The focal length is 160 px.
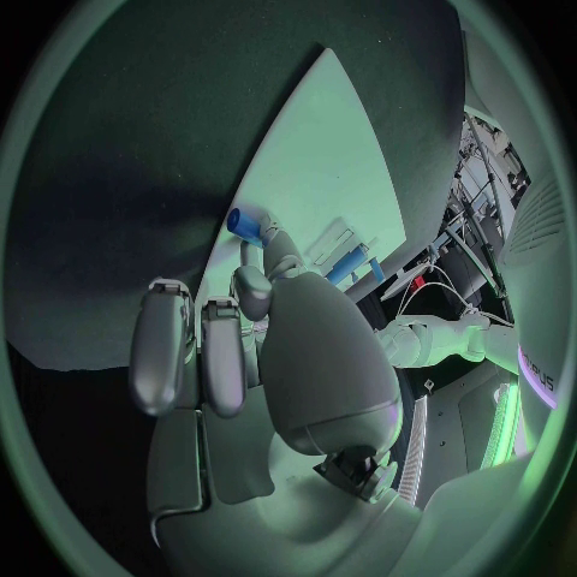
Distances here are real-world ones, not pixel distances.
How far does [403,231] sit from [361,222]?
17.5 centimetres

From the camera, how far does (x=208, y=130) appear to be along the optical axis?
0.210 ft

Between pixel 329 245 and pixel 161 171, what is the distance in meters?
0.17

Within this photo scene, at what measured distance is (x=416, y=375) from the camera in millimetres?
2144

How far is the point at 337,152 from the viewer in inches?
3.84

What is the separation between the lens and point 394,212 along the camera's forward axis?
197mm

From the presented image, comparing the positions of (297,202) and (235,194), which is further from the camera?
(297,202)

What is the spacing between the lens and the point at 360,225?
18.7cm

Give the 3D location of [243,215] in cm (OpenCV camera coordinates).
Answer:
(-2.8, -4.0, 10.7)

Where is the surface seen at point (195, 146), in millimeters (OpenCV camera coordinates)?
(-48, -61, 67)

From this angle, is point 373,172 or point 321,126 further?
point 373,172

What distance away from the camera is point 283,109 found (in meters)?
0.07

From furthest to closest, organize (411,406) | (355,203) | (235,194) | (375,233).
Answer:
(411,406) → (375,233) → (355,203) → (235,194)

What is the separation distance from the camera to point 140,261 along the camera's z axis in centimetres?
10.2

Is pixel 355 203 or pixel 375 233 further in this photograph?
pixel 375 233

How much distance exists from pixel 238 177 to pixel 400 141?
15.0 cm

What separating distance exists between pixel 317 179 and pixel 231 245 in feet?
0.27

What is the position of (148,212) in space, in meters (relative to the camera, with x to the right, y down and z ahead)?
(-0.088, -0.039, 0.080)

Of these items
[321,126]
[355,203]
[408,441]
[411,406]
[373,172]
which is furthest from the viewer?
[411,406]

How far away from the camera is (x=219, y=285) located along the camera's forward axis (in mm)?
171

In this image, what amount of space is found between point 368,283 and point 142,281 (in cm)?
58.9

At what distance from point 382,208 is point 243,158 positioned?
0.588ft

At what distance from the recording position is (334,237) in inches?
6.69
